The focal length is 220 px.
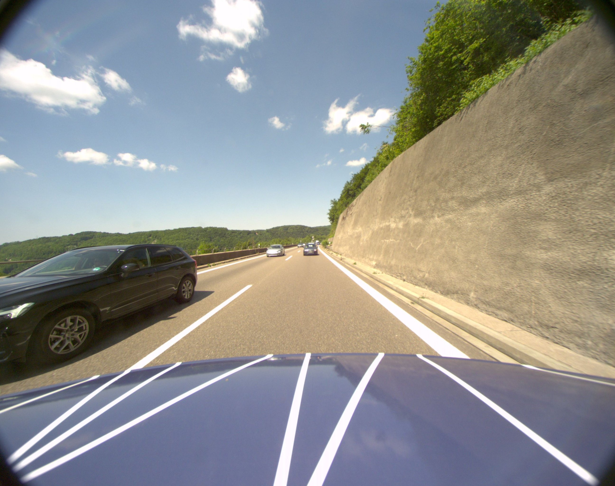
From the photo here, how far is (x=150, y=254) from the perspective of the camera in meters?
5.04

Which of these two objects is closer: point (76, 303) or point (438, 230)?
point (76, 303)

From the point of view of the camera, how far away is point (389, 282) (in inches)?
305

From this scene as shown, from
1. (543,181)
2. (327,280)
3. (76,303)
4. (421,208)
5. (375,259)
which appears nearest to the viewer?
(76,303)

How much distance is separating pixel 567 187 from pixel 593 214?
0.57 m

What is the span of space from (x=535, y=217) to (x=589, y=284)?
1.26 m

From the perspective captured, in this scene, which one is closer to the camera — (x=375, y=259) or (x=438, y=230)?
(x=438, y=230)

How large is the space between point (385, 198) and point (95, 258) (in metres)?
11.4

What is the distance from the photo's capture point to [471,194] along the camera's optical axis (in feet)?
16.3

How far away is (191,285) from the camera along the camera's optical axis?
6.21m

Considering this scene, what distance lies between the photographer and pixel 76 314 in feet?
11.1

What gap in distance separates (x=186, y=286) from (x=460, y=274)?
22.3ft

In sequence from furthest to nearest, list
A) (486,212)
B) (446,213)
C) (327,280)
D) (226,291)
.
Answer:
(327,280), (226,291), (446,213), (486,212)

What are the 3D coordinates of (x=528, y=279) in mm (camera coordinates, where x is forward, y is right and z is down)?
(3258, 3321, 516)

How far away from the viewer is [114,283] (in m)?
3.93

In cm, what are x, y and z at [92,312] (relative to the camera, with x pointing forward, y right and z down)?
(341, -342, 105)

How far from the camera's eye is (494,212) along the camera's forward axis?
4217 mm

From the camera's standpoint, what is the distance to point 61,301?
3.06 meters

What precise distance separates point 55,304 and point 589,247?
22.7 feet

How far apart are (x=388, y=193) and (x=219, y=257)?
14243mm

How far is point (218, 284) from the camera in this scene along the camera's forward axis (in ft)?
30.1

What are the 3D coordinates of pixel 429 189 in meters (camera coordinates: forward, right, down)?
(6.93, 3.87, -1.80)

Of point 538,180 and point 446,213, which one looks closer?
point 538,180
